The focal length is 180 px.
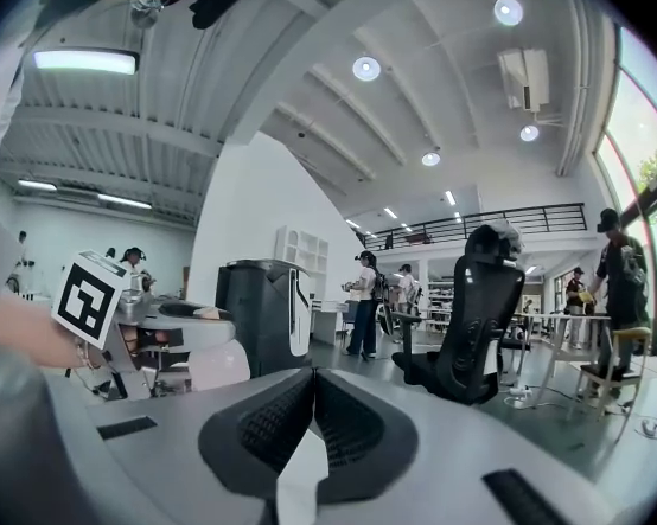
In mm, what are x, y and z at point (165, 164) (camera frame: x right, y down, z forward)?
(-2580, -1679, 2051)

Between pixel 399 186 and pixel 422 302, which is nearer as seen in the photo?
pixel 422 302

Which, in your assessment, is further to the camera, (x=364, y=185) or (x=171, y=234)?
(x=364, y=185)

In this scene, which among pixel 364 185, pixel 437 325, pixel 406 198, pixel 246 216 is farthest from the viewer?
pixel 364 185

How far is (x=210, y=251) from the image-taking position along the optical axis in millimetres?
1445

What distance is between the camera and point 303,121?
14.967 feet

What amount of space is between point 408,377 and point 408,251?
577.0 cm

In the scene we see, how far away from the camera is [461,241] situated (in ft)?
16.119

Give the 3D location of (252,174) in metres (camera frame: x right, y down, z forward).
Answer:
(-1.181, -1.412, 2.546)

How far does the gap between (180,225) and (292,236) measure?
3.075m

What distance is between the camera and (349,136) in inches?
215.77

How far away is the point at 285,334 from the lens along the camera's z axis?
4.525 feet

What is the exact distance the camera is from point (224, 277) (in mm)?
1490

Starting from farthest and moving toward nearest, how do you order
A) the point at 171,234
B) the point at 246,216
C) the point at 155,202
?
the point at 171,234 > the point at 155,202 > the point at 246,216

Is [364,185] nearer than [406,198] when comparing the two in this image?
No

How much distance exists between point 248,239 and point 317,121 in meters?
4.849

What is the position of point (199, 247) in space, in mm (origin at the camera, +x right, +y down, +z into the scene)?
(-1153, -160, 1380)

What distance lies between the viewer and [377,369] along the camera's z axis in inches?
75.28

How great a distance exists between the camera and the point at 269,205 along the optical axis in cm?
276.5

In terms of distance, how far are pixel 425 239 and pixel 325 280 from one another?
4.477 metres

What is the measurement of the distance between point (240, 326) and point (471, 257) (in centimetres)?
153.5

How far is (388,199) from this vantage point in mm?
6555

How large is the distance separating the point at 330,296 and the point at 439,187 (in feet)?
17.690
